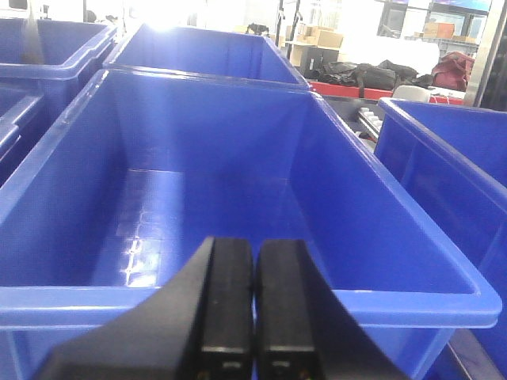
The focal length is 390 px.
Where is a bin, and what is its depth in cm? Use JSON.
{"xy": [245, 58], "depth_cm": 104.2}
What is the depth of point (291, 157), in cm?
68.8
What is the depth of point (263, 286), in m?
0.09
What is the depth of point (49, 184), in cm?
35.0
